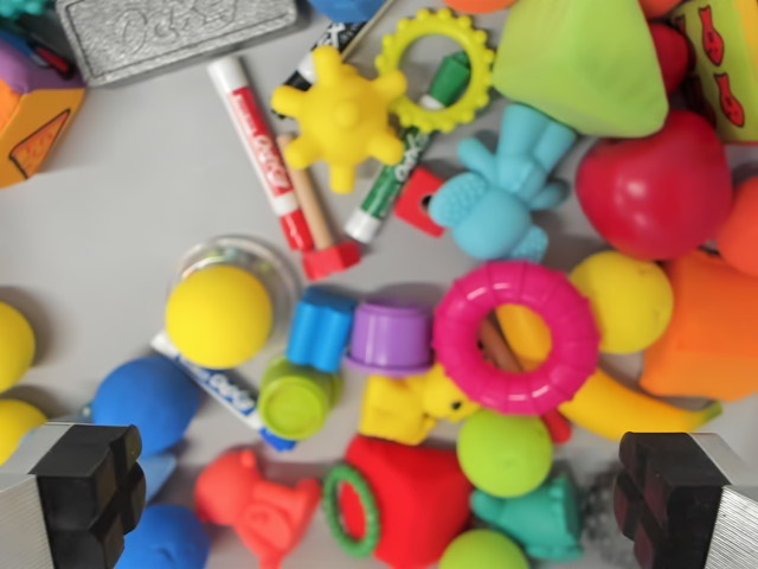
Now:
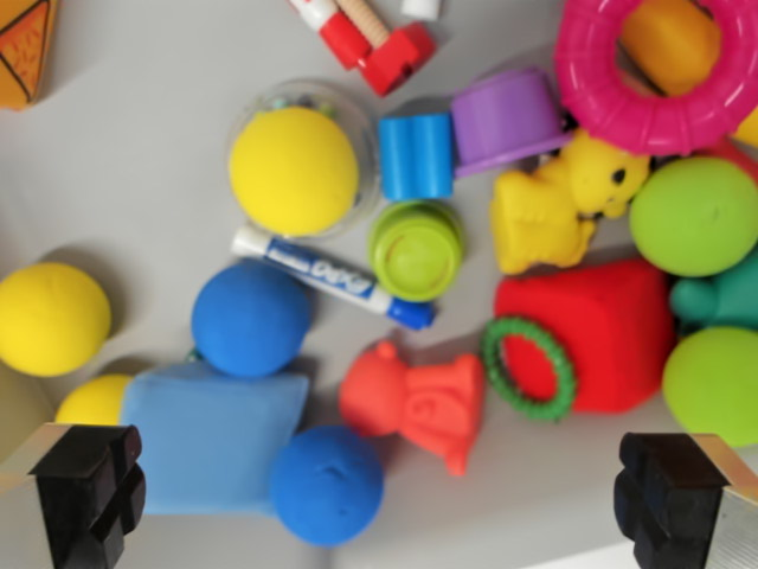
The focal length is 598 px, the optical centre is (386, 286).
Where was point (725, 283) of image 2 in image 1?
[510, 503]
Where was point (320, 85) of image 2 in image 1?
[266, 250]
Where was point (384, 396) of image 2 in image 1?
[231, 497]
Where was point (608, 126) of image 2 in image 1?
[458, 374]
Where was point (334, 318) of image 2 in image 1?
[217, 415]
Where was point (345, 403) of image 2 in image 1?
[199, 489]
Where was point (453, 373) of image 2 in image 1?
[291, 498]
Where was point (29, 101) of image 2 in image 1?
[25, 179]
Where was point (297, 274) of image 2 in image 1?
[197, 380]
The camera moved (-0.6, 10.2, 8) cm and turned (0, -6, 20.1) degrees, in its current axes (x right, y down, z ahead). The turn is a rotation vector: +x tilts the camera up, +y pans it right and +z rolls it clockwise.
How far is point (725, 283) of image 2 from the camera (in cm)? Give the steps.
In image 1: (510, 503)
Lens distortion: small
Without the rotation = (510, 503) rotated by (0, 6, -20.1) degrees = (646, 442)
Parallax in y = 442 - 283 = 159 px
Pixels from centre = 442 - 286 = 156 px
Depth = (focal length * move down - pixels from centre * move ahead) / parallax = (598 * 10.2 - 156 * 8) / 159 = (6099.6 - 1248) / 159 = 4851.6 / 159 = 30.5 cm
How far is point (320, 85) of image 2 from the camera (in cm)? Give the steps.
In image 1: (266, 250)
Lens distortion: small
Without the rotation = (266, 250) rotated by (0, 6, -20.1) degrees = (324, 283)
Parallax in y = 283 - 85 = 198 px
Pixels from centre = 283 - 286 = -3 px
Depth = (focal length * move down - pixels from centre * move ahead) / parallax = (598 * 10.2 - (-3) * 8) / 198 = (6099.6 - (-24)) / 198 = 6123.6 / 198 = 30.9 cm
